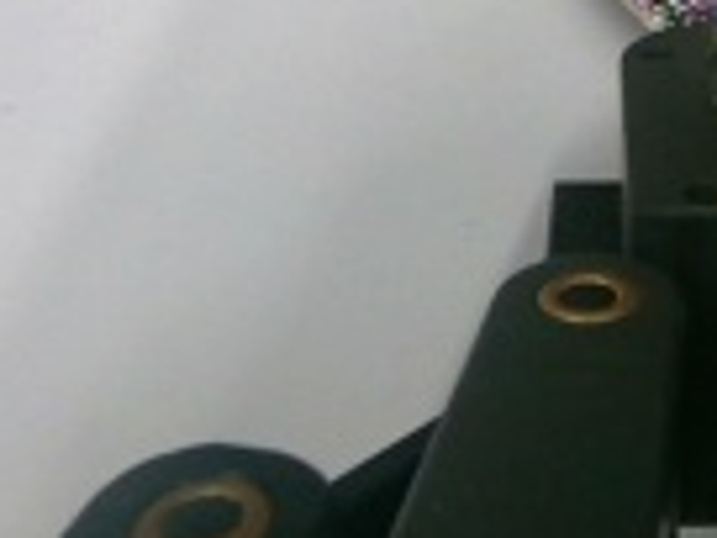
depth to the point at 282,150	126 mm
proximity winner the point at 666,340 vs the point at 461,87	the point at 666,340
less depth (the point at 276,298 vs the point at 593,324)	the point at 593,324
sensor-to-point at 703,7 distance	101 mm
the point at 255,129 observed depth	127 mm
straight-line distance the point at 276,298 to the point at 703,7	51 mm
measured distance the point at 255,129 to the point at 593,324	64 mm
